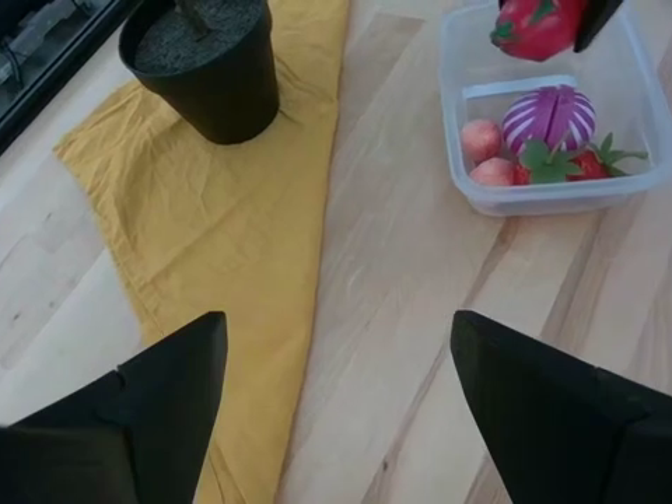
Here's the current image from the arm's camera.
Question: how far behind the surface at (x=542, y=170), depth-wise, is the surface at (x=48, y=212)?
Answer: 0.120 m.

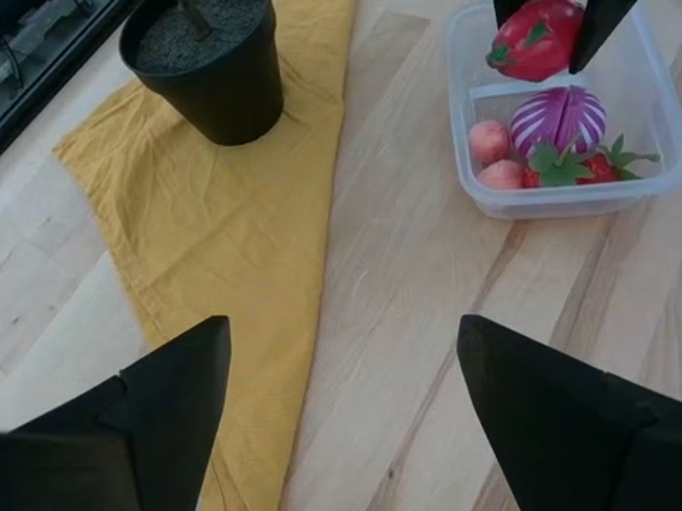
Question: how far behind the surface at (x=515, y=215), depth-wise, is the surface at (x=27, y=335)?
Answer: 0.046 m.

